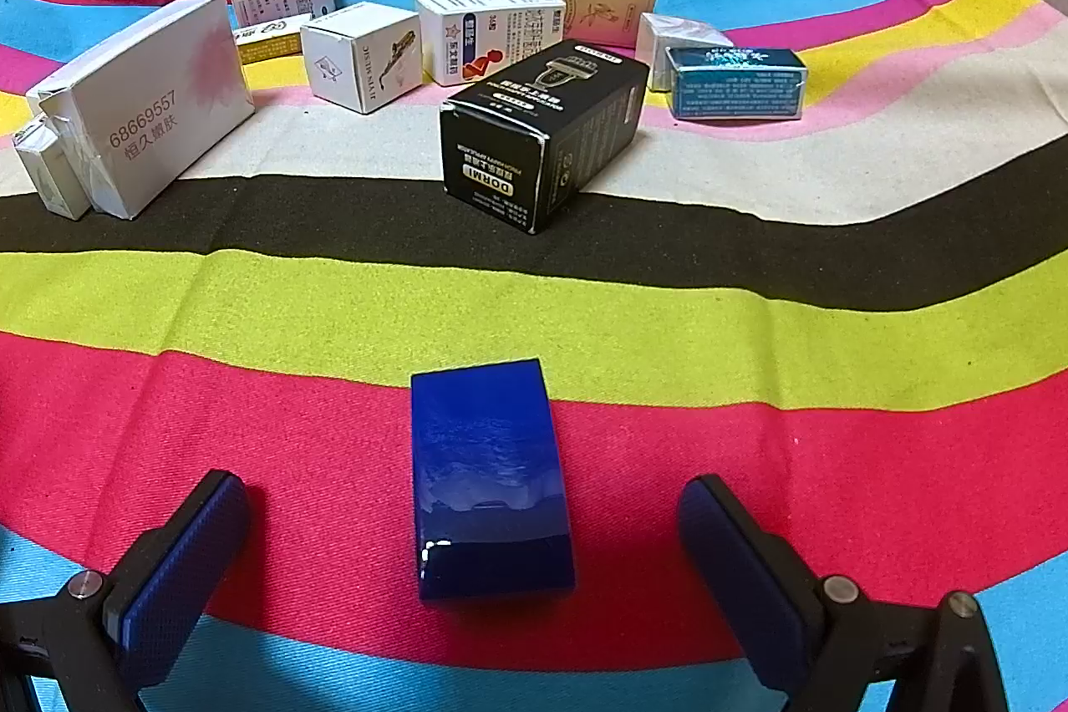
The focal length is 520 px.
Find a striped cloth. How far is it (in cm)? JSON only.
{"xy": [389, 326], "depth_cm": 14.5}
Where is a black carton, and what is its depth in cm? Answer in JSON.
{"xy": [540, 125], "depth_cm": 14.3}
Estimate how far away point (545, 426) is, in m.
0.099
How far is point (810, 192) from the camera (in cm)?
18.3
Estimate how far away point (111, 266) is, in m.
0.162
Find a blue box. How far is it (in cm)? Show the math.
Position in the image: (491, 476)
Opposite edges: (412, 487), (562, 473)
Size in the image = √((562 − 412)² + (487 − 473)²) = 151 px
Real size ≈ 2.8 cm
Depth = focal length × real size / size in the image = 520 × 2.8 / 151 = 9.6 cm
